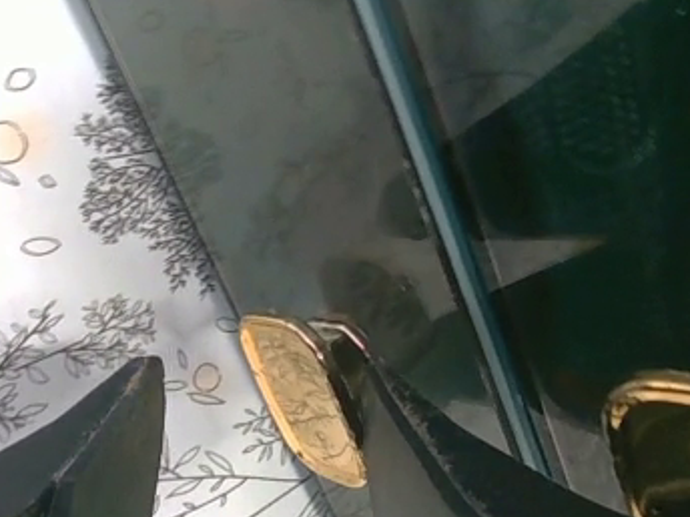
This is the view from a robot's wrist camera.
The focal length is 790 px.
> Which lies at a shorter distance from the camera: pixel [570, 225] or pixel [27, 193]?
That would be pixel [570, 225].
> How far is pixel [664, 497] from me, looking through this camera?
Around 10.4 cm.
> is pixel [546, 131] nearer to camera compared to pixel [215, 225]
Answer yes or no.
yes
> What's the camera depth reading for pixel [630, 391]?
Approximately 10.3 cm.
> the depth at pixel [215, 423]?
Maybe 19.1 cm.
